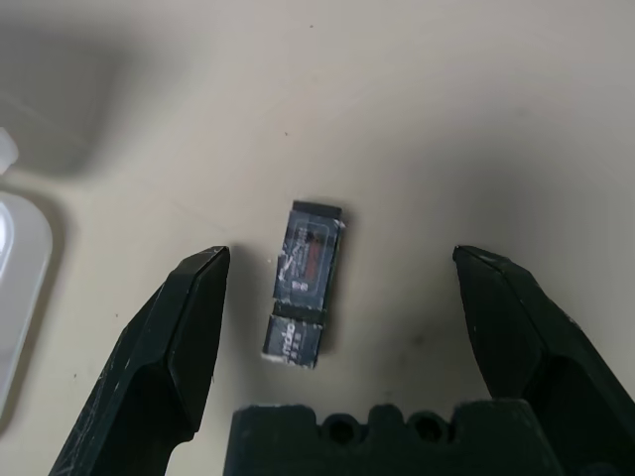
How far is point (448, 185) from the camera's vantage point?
0.12 meters

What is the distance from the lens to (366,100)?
0.12m

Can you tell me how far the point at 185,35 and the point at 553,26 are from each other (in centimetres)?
11.8

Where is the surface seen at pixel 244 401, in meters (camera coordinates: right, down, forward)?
(-0.020, 0.049, 0.117)

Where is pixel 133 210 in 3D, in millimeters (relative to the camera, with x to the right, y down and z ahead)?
(-57, -9, 125)

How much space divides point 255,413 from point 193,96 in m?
0.10

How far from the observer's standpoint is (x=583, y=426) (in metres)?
0.07

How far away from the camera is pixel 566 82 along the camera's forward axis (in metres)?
0.12

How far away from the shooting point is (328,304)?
118 millimetres

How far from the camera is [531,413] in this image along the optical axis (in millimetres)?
62

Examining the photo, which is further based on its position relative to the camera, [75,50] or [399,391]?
[75,50]

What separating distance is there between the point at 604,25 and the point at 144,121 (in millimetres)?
148

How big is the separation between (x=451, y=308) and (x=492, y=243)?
0.02 metres

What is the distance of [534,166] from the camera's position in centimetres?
11.7

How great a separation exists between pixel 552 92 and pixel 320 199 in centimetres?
7.8

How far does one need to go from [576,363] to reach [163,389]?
3.13 inches

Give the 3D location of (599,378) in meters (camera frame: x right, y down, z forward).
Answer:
(0.051, 0.025, 0.069)

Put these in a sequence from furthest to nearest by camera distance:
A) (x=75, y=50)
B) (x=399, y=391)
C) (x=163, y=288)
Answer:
(x=75, y=50) > (x=399, y=391) > (x=163, y=288)

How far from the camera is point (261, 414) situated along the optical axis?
0.06 m

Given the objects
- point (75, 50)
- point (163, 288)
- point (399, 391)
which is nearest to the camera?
point (163, 288)

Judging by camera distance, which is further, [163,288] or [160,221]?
[160,221]

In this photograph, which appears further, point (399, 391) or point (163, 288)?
point (399, 391)

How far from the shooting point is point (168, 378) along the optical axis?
0.08 metres
